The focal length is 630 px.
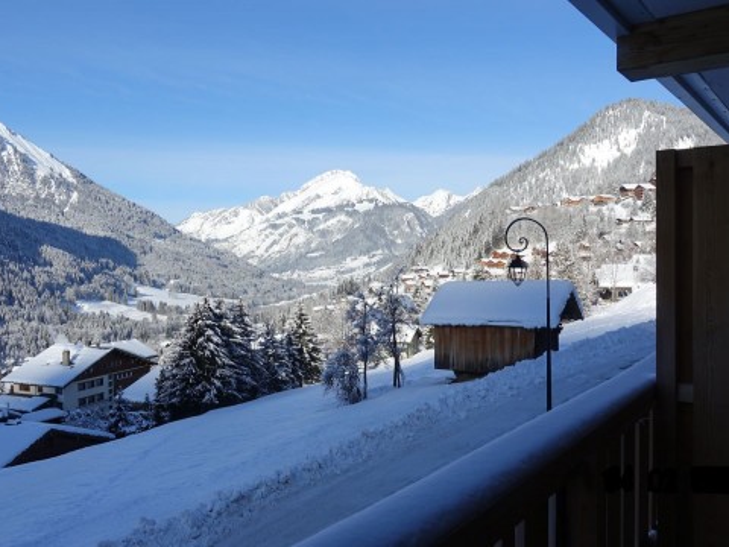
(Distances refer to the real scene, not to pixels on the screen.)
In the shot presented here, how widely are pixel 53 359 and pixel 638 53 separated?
65.1 m

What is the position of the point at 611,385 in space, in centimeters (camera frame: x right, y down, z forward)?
(79, 36, 207)

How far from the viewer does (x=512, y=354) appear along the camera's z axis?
25409mm

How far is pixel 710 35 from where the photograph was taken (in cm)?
332

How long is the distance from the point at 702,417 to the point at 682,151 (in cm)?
95

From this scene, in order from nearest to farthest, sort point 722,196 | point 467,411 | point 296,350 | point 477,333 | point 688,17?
1. point 722,196
2. point 688,17
3. point 467,411
4. point 477,333
5. point 296,350

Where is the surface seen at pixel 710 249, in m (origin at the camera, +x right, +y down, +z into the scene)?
(1.17, -0.08, 2.20)

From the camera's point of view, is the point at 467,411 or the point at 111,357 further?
the point at 111,357

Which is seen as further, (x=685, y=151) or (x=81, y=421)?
(x=81, y=421)

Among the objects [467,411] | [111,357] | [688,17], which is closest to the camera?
[688,17]

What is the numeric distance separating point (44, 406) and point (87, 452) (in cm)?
3488

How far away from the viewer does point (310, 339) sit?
142 ft

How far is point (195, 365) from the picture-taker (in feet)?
108

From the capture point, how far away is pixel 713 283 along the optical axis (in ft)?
7.20

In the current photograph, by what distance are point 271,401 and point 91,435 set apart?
11.4m

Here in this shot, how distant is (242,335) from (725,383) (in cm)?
3427

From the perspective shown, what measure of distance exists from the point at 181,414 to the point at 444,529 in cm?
3436

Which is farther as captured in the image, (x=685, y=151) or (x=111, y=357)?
(x=111, y=357)

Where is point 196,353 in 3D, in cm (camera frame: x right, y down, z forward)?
(-895, 424, 3278)

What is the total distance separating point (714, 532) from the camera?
2.29 m

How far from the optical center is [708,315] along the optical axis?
7.30 ft

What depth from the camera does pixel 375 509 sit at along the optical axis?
0.95 meters

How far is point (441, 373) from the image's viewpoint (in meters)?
31.5
